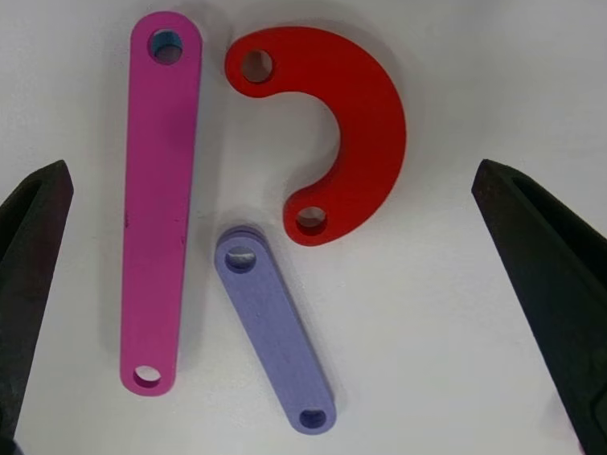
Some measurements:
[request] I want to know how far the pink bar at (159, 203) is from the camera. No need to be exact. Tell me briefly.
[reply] 155 mm.
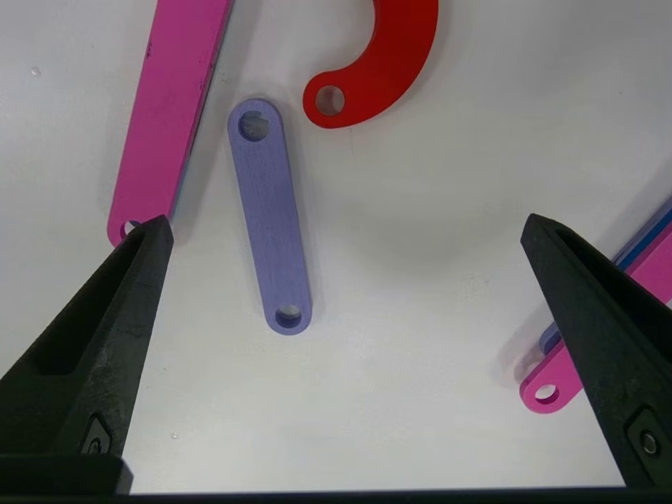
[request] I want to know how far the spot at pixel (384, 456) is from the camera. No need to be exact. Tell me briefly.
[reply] 207 mm.
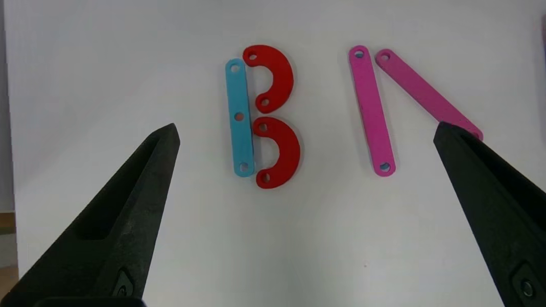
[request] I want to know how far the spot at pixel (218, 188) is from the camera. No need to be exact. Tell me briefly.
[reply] 338 mm.
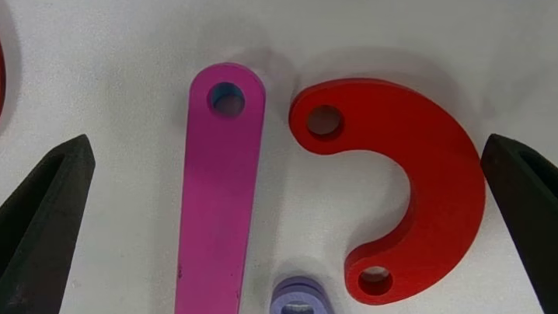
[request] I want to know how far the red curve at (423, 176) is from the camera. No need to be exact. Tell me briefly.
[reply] 136 mm.
